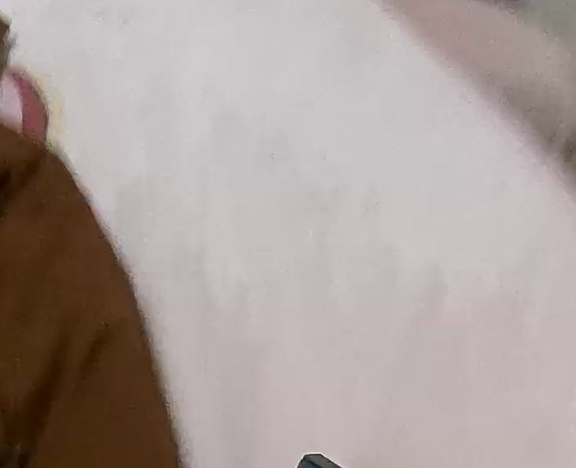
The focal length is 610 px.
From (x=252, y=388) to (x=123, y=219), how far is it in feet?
0.302

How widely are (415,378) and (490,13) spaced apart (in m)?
0.448

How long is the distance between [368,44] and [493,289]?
0.737 feet

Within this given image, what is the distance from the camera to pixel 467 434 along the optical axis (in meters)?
0.176

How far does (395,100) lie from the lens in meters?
0.337

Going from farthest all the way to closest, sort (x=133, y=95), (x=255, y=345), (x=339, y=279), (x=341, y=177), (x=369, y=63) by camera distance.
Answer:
(x=369, y=63) → (x=133, y=95) → (x=341, y=177) → (x=339, y=279) → (x=255, y=345)

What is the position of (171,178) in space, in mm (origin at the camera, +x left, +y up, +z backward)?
(48, 24, -256)

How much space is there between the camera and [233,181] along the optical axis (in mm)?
258

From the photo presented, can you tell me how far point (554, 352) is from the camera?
0.683 feet

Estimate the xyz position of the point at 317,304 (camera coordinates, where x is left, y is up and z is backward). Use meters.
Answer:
(-0.010, -0.024, -0.208)

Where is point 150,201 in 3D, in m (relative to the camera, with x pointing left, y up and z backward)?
(0.055, 0.013, -0.241)

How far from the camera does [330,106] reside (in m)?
0.321

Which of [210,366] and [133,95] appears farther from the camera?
[133,95]

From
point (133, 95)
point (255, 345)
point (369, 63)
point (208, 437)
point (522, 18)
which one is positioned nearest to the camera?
point (208, 437)

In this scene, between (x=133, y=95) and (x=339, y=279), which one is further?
(x=133, y=95)

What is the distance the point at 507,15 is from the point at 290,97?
0.332 metres

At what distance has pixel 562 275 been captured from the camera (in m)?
0.242

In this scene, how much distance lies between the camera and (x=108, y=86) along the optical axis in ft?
1.045

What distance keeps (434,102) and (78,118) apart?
0.648ft

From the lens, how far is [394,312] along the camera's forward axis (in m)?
0.211

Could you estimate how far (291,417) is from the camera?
17.2 centimetres

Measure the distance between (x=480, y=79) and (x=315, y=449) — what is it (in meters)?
0.331

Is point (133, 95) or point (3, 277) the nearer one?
point (3, 277)
